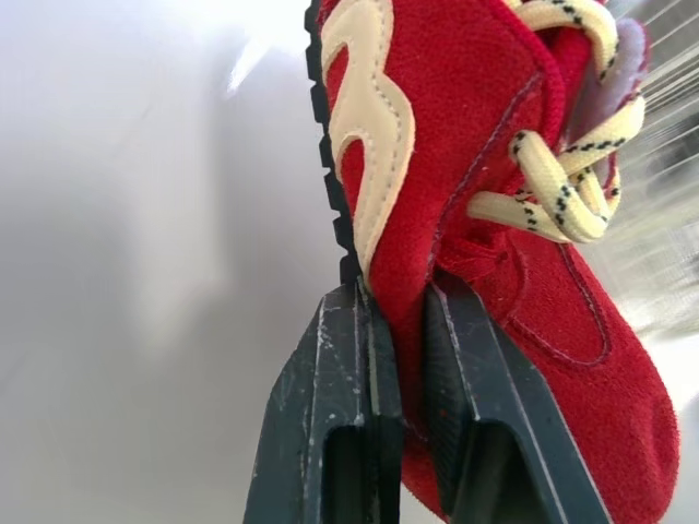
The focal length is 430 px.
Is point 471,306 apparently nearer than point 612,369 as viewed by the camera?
Yes

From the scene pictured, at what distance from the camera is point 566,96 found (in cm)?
7.3

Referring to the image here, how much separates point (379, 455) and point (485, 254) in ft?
0.16

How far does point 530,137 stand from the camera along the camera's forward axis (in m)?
0.07

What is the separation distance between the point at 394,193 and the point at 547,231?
2.6 cm

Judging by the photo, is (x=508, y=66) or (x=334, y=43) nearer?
(x=508, y=66)

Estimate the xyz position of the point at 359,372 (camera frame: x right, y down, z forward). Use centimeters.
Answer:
(0.1, 1.6, 6.3)

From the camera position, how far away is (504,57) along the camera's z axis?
0.226ft

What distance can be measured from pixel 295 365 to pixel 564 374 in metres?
0.07

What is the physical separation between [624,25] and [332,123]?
5.4 cm

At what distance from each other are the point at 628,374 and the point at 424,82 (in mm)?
82

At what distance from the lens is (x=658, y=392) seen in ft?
0.33

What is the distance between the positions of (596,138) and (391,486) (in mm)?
64

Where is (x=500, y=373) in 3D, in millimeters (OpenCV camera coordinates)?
(21, 16, 62)

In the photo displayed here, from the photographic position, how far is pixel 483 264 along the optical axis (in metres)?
0.09

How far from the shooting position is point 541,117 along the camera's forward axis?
0.07 metres

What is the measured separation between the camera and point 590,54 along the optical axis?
0.07 metres

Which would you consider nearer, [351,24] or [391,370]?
[391,370]

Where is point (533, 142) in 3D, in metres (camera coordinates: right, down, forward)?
(0.028, -0.019, 0.068)

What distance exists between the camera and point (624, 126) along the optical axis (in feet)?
0.23

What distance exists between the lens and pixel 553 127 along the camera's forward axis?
0.07m
